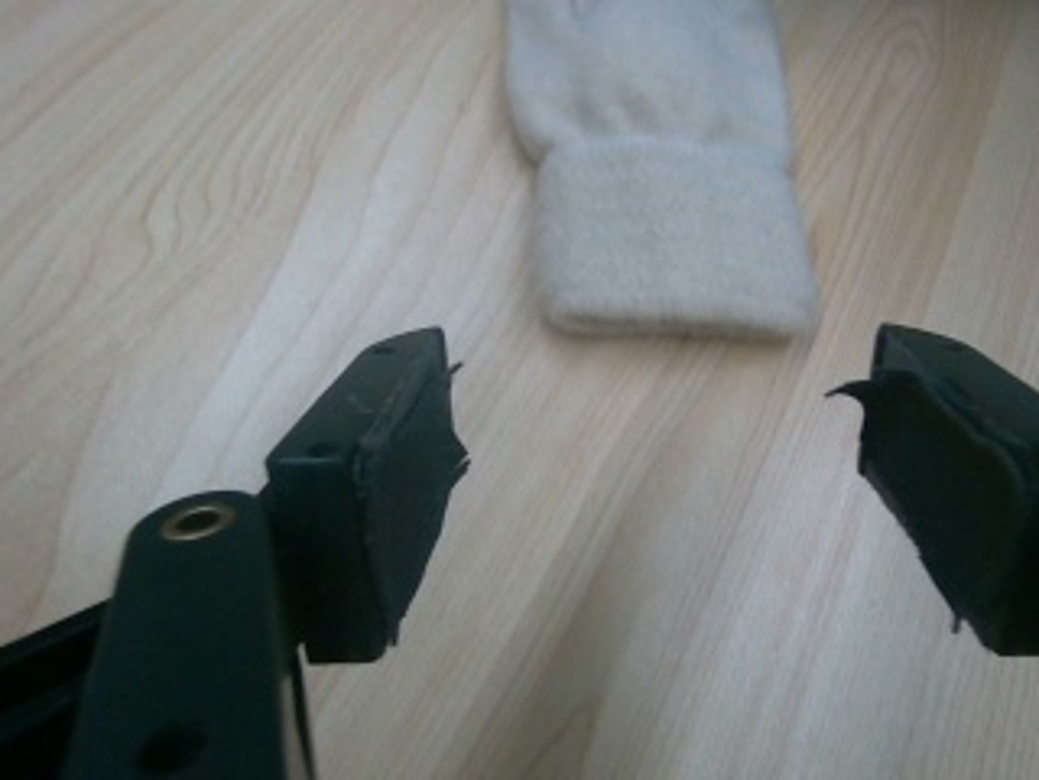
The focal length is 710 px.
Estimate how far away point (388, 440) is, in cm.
7.6
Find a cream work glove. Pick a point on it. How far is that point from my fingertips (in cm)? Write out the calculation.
Where the fingertips would meet: pixel (645, 359), depth: about 10.8 cm
Cream work glove: pixel (650, 105), depth: about 20.2 cm
Forward = object depth - fingertip depth = 20.2 - 10.8 = 9.4 cm
Right of the fingertips: about 0.6 cm
Down from the fingertips: about -7.7 cm
Distance = sqrt(forward^2 + right^2 + down^2) = sqrt(9.4^2 + 0.6^2 + (-7.7)^2) = 12.2 cm
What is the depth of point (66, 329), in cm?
17.0
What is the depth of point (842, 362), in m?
0.195
